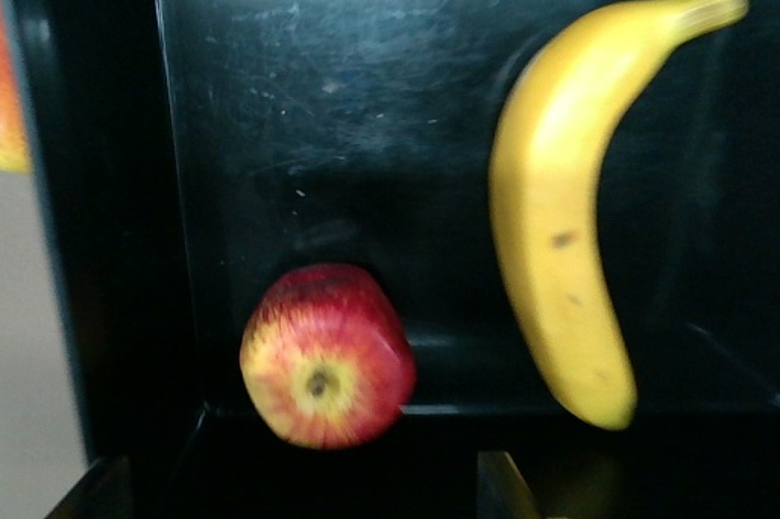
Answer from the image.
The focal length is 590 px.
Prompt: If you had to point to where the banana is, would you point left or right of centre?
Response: Right

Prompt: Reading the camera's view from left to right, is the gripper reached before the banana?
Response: Yes

